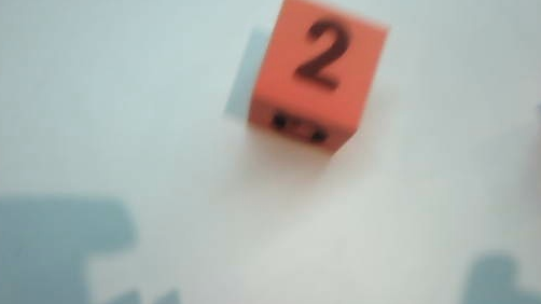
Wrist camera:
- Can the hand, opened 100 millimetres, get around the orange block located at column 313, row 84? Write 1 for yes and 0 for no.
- 1
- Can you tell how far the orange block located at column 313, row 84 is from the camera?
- Estimated at 221 millimetres.
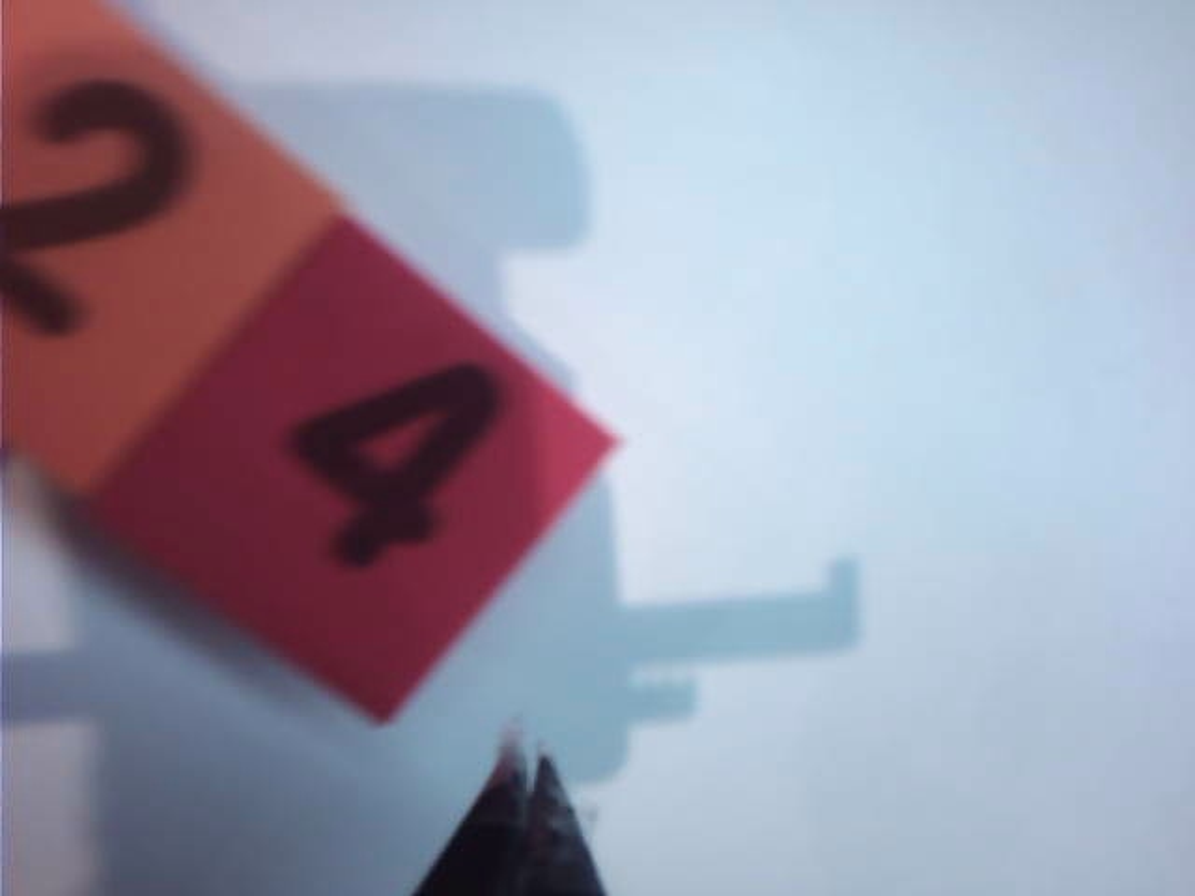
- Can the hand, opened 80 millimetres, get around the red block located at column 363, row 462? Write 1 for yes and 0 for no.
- 1
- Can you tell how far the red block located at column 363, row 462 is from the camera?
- Estimated at 114 millimetres.
